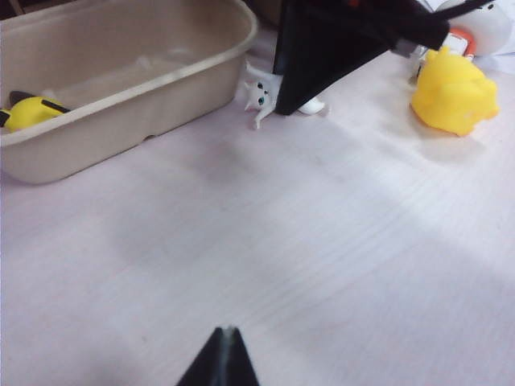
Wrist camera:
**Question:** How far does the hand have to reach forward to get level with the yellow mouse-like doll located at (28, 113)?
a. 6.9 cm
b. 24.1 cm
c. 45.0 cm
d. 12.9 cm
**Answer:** d. 12.9 cm

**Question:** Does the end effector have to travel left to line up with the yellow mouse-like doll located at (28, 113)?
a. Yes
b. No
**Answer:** a. Yes

